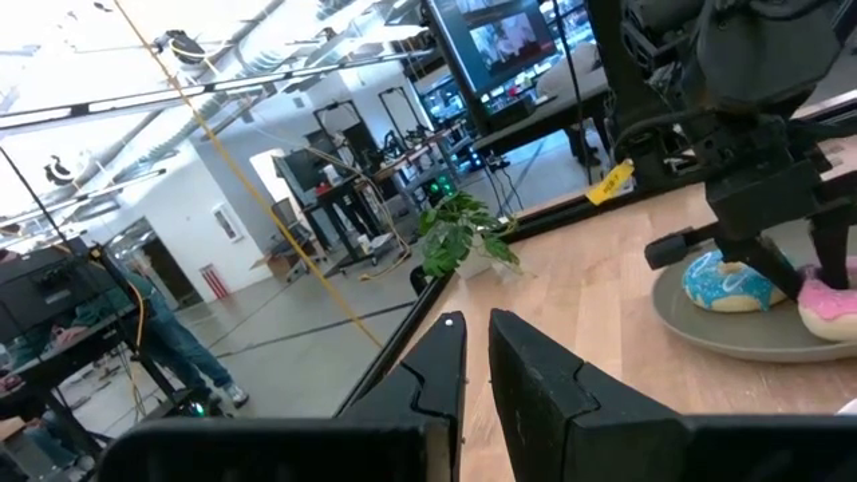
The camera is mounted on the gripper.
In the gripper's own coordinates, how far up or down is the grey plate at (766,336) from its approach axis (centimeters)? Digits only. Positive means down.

12

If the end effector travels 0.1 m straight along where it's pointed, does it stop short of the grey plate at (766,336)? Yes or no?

yes

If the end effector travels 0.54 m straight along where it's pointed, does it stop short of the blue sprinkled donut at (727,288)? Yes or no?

no

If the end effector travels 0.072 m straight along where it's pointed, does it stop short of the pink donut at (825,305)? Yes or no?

yes

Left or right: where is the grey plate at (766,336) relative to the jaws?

right

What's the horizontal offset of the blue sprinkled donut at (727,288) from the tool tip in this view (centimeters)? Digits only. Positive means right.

24

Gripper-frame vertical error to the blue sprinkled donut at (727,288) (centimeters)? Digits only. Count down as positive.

10

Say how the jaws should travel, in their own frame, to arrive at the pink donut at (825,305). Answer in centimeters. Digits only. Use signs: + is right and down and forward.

[25, 8, 16]

